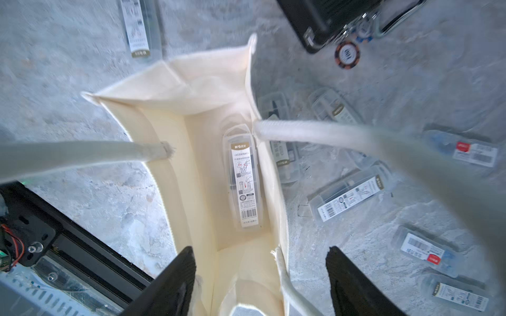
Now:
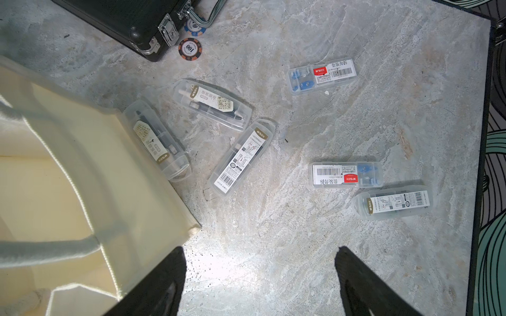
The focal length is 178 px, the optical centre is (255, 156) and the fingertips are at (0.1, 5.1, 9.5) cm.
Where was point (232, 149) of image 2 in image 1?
[344, 183]
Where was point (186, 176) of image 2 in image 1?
[291, 186]
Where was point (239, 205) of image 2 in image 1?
[323, 232]
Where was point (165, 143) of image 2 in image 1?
[288, 149]
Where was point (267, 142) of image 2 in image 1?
[379, 191]
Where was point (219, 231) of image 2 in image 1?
[298, 247]
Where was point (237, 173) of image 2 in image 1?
[341, 209]
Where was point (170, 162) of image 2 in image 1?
[287, 169]
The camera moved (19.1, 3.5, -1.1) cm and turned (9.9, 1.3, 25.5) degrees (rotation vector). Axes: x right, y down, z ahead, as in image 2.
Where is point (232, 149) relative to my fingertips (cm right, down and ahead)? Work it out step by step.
In image 1: (344, 183)
Lens distortion: small
With the camera's turn undone = (344, 183) rotated by (-9.9, -1.3, -25.5) degrees = (351, 173)
Disparity in x = 351 - 232 = 119 px
Pixels from centre = 351 - 255 = 96 px
Depth = (focal length * move right - pixels from centre * move ahead) / disparity = (178 * 19.1 - 96 * (-1.1)) / 119 = (3399.8 - (-105.6)) / 119 = 3505.4 / 119 = 29.5 cm
Right of the camera: about -3.8 cm
Down from the camera: about -1.0 cm
Offset = (right, down, depth) - fingertips = (-3.8, -1.0, 29.5) - (0.1, 5.1, 9.5) = (-3.9, -6.1, 20.0) cm
Between the fingers? no
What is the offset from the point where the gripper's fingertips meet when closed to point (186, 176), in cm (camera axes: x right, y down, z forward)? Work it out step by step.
In image 1: (291, 186)
Lens distortion: small
With the camera's turn undone = (291, 186) rotated by (-9.9, -1.3, -25.5) degrees = (305, 199)
Disparity in x = 305 - 186 = 119 px
Pixels from centre = 305 - 255 = 50 px
Depth = (focal length * move right - pixels from centre * move ahead) / disparity = (178 * 19.1 - 50 * (-1.1)) / 119 = (3399.8 - (-55)) / 119 = 3454.8 / 119 = 29.0 cm
Right of the camera: about -11.4 cm
Down from the camera: about 3.1 cm
Offset = (right, down, depth) - fingertips = (-11.4, 3.1, 29.0) - (0.1, 5.1, 9.5) = (-11.5, -2.0, 19.5) cm
Between the fingers? no
